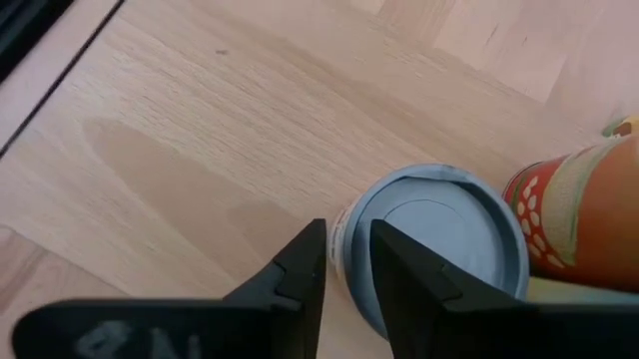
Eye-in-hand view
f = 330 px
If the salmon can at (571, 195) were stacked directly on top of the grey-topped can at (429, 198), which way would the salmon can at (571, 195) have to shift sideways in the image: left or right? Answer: Left
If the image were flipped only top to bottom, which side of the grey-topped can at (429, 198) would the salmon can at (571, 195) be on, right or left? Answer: Right
